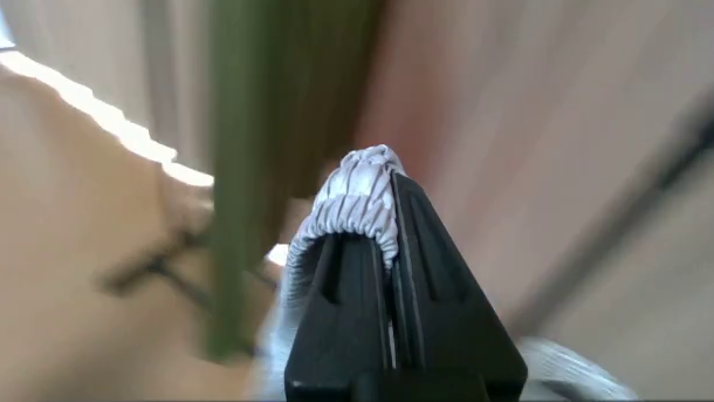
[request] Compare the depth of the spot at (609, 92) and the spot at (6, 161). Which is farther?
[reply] spot at (6, 161)
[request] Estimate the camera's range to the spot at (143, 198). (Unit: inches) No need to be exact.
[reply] 41
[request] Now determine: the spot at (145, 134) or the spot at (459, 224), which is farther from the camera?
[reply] spot at (145, 134)
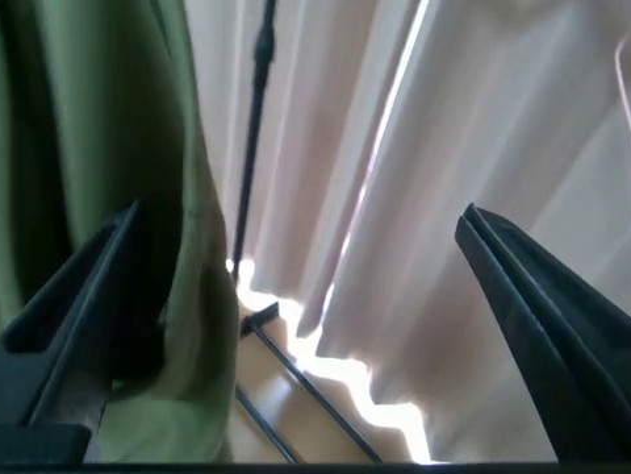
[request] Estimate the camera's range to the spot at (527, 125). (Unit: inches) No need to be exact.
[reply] 24
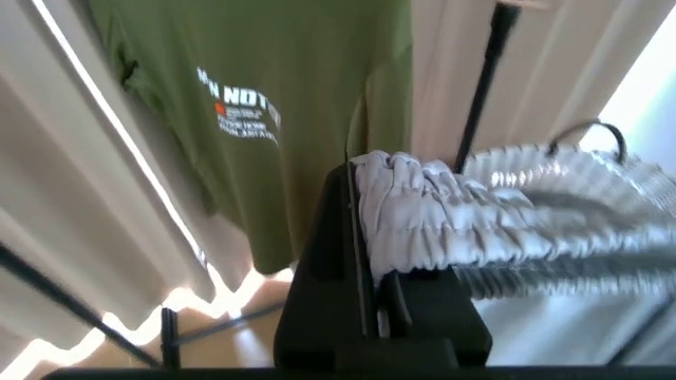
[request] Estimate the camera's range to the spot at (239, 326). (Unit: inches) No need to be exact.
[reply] 39
